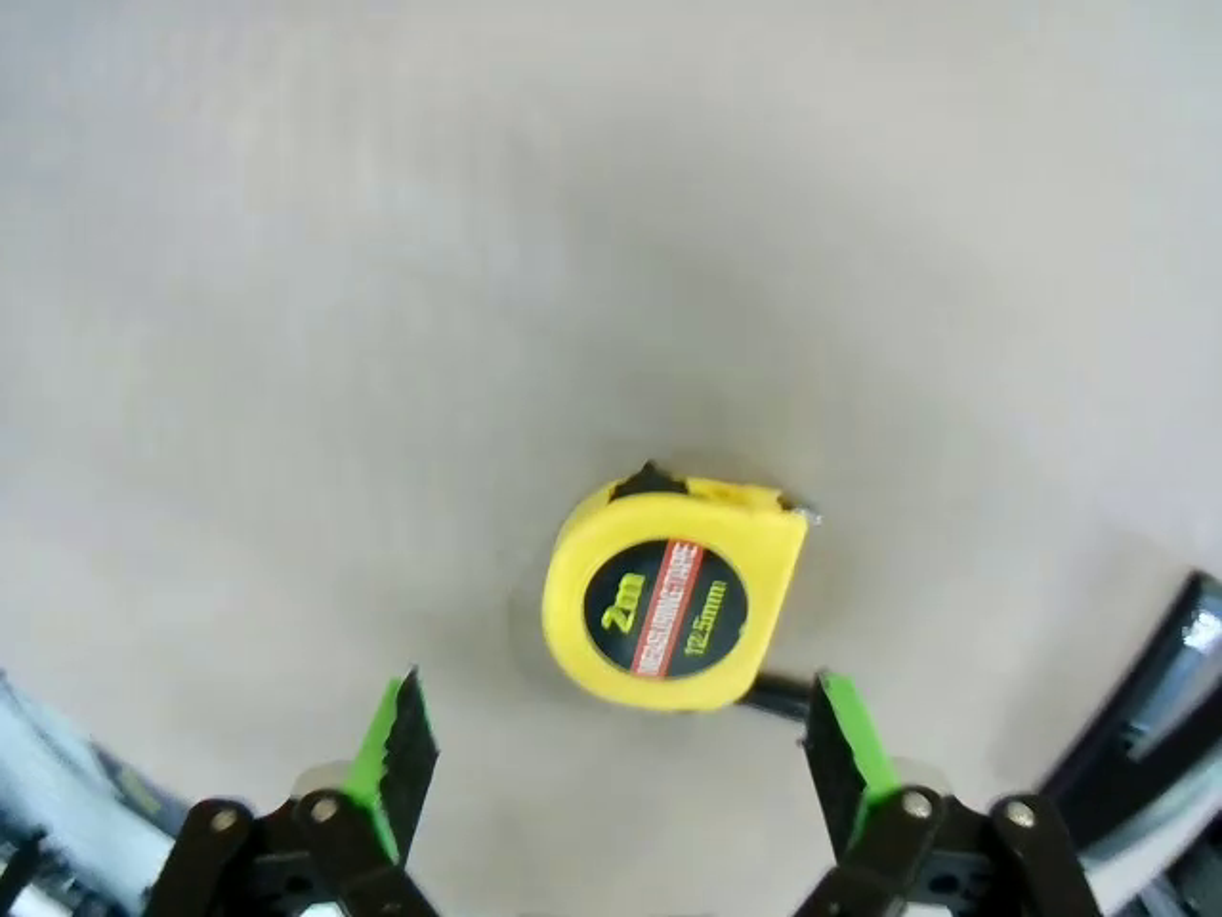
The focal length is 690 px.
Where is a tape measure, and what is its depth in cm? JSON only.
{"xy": [669, 598], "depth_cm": 15.8}
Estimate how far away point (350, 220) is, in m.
0.150
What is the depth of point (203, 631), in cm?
19.3
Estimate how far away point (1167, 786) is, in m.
0.155
